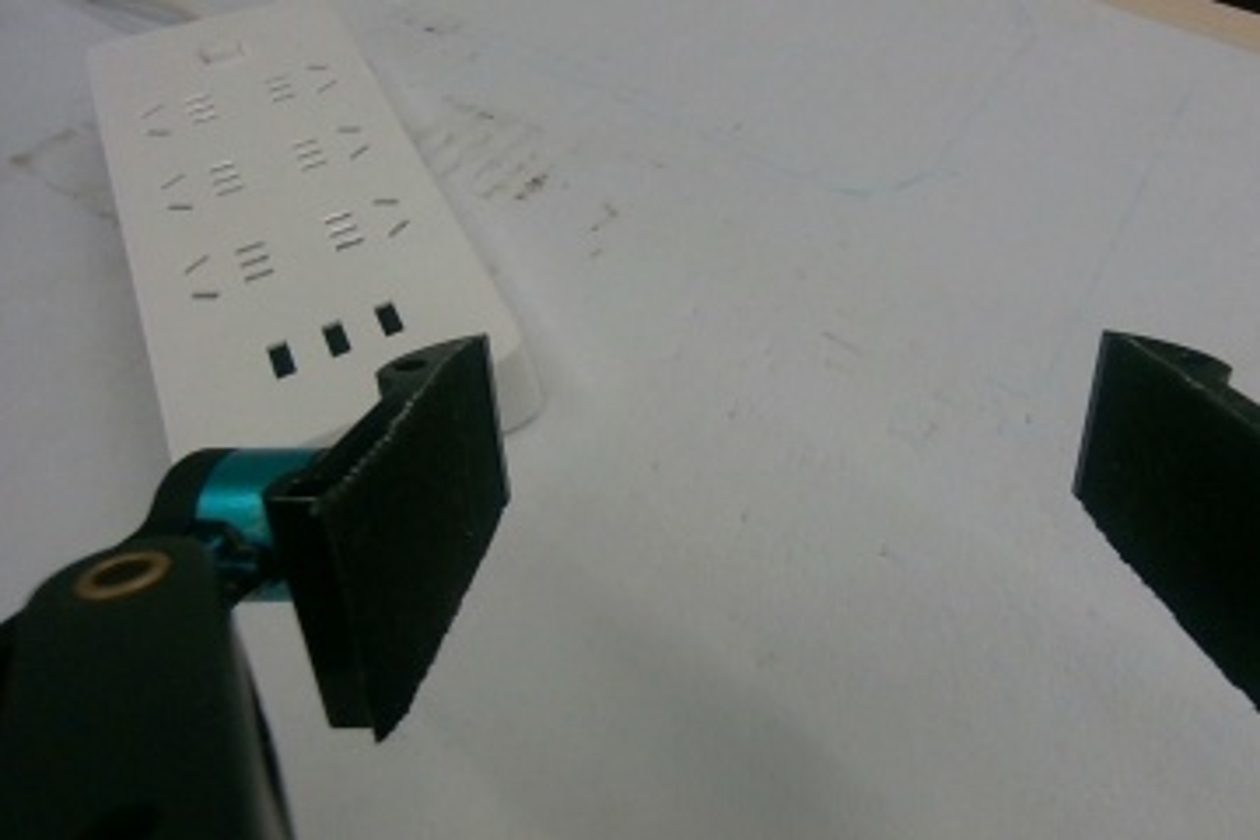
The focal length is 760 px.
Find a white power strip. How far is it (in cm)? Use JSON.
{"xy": [306, 267], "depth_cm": 21.4}
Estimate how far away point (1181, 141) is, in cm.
30.4
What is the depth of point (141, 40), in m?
0.279
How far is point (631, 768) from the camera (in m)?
0.168
